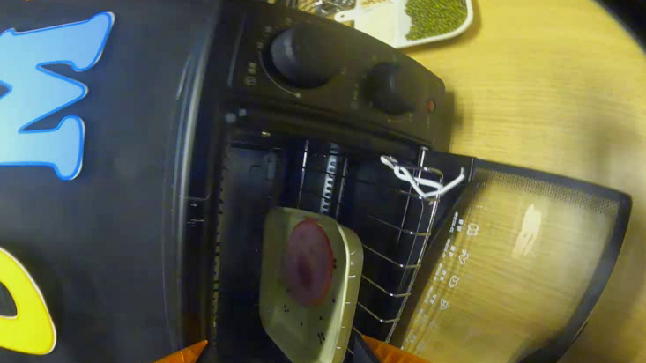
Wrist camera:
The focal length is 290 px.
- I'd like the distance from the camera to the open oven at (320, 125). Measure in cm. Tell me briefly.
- Around 15.1cm.
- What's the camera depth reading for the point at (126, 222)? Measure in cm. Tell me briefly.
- 32.4cm.
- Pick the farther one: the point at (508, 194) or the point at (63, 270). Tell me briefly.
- Farther: the point at (63, 270)
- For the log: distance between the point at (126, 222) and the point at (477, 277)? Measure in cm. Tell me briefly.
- Straight line: 42.1cm.
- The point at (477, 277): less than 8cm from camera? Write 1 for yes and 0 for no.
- 0
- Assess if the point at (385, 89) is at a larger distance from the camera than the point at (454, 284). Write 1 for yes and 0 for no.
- 0
